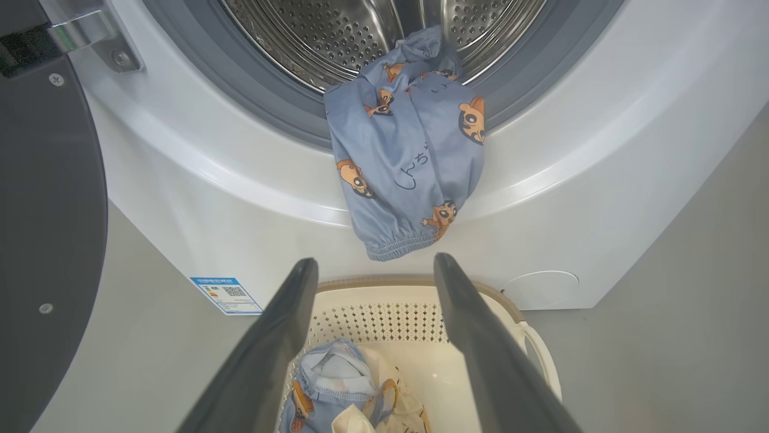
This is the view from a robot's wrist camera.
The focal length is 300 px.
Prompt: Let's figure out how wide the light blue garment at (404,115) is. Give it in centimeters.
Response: around 11.5 cm

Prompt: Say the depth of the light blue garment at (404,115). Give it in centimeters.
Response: around 22.4 cm

